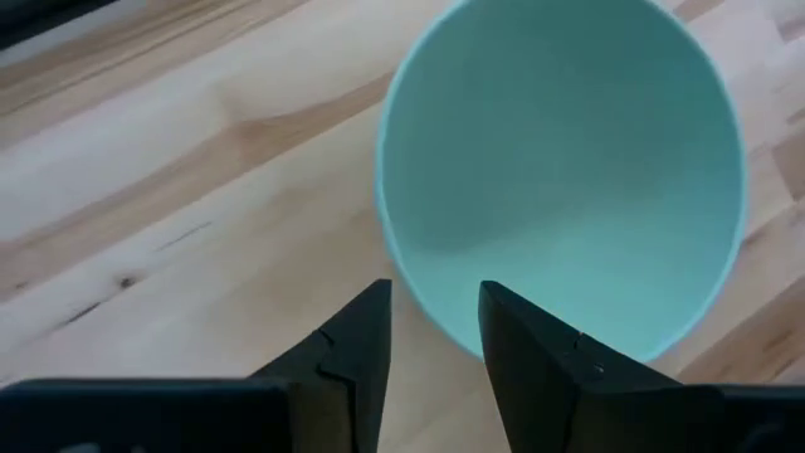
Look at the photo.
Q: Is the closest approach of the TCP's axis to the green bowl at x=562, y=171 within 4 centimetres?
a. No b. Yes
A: a
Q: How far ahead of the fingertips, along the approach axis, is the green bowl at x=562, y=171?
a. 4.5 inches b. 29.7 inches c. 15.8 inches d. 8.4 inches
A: a
